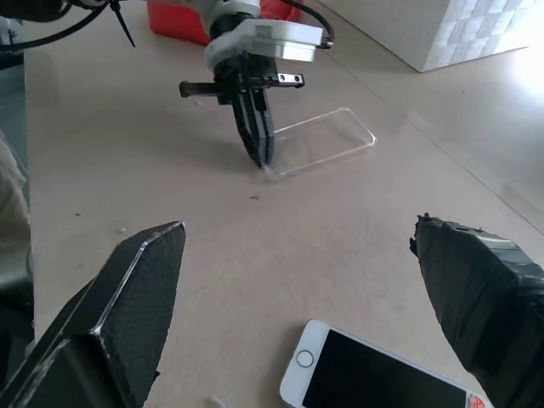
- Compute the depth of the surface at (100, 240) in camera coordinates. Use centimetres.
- around 26.7 cm
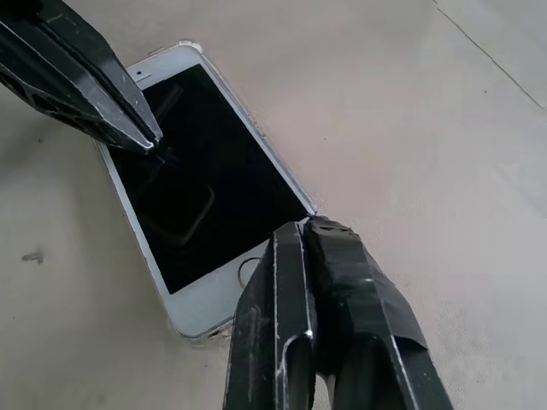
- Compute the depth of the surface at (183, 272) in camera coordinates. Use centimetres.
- around 10.5 cm
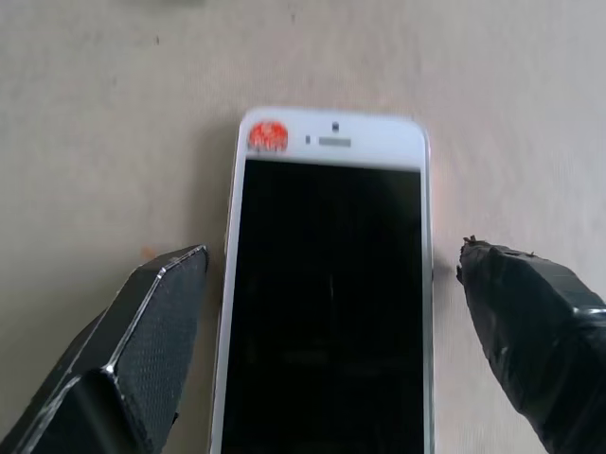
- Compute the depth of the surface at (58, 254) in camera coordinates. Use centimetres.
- around 10.1 cm
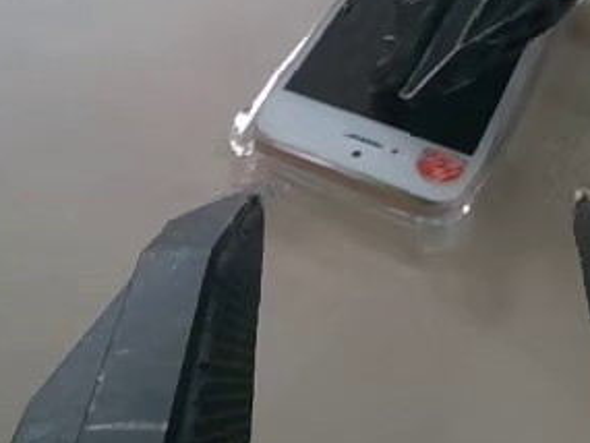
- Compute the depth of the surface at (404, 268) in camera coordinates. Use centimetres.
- around 17.1 cm
